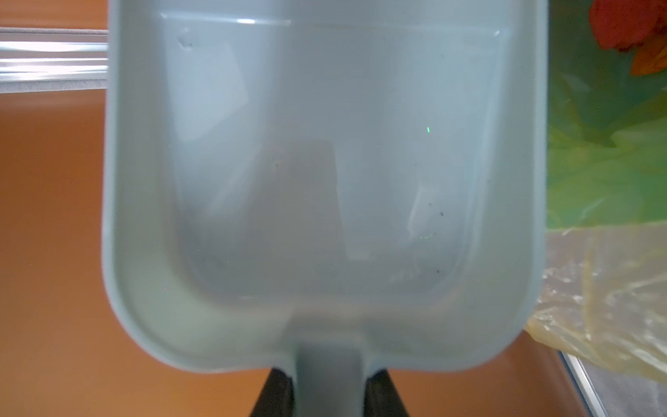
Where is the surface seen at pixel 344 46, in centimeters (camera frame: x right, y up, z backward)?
(0.3, 4.8, -8.1)

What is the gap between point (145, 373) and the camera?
26.6 centimetres

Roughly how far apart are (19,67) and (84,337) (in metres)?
0.276

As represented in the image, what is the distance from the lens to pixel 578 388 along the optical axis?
1.214ft

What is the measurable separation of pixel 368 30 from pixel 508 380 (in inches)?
18.64

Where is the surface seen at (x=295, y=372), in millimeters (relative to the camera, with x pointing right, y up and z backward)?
(-10, -40, -71)

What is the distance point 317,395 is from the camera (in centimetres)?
7.0

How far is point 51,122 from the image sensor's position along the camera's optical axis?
0.944 ft

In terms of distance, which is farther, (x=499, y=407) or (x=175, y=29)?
(x=499, y=407)

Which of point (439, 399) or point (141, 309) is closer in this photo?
point (141, 309)

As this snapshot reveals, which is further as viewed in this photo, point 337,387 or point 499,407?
point 499,407

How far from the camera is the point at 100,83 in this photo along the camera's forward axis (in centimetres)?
30.7

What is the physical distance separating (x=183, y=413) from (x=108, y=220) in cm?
28.5

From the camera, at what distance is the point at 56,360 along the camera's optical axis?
0.808 ft

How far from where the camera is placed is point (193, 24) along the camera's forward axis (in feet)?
0.248

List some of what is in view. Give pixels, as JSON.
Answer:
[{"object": "dustpan", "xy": [328, 170]}]

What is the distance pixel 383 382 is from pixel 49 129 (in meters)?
0.413

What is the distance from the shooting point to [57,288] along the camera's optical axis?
0.849 ft
